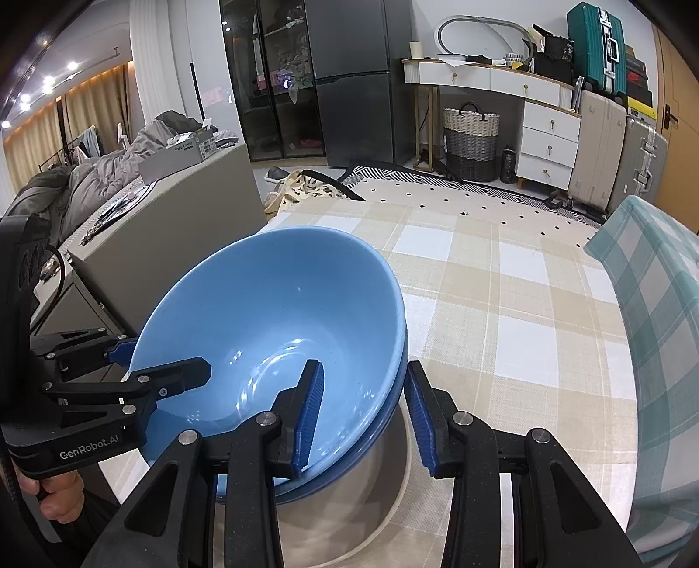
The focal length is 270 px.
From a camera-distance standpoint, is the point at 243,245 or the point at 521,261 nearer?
the point at 243,245

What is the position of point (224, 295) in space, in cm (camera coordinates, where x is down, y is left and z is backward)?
(-0.5, 10.3, -18.3)

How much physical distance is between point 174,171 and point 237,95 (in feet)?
5.935

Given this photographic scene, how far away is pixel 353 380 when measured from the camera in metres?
0.163

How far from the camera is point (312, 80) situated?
130.0 cm

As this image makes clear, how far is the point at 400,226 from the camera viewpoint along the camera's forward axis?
1.324 feet

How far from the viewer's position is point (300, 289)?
19.2 cm

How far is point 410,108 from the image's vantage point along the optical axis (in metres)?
1.380

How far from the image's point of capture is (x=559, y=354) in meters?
0.222

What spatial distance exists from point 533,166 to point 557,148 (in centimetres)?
19.9

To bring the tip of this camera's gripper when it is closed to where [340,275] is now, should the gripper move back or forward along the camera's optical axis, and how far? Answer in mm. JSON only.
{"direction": "forward", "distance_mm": 42}

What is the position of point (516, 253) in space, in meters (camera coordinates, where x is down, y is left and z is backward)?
(-0.070, -0.223, -0.337)

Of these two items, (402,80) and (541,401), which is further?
(402,80)

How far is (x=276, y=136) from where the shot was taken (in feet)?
5.630

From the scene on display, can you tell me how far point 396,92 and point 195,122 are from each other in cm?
108.5

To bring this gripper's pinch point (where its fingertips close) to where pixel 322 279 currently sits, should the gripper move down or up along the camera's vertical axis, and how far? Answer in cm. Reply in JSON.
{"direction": "up", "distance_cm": 5.2}

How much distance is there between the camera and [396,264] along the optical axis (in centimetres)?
34.2

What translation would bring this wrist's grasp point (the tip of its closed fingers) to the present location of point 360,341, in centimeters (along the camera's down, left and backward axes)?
(-1.2, 0.2, -3.7)

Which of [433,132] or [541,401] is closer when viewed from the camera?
[541,401]

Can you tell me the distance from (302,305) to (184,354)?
0.097 metres

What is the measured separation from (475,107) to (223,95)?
1.957 meters

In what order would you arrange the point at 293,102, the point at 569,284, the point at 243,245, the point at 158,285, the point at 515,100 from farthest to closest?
1. the point at 293,102
2. the point at 515,100
3. the point at 158,285
4. the point at 569,284
5. the point at 243,245

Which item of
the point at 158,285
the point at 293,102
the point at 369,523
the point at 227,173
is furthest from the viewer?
the point at 293,102

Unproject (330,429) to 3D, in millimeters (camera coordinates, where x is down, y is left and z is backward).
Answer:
(78, 19, -151)

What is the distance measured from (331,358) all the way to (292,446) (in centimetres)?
11.7

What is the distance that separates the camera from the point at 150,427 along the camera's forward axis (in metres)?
0.104

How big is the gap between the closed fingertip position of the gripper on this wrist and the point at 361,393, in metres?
0.029
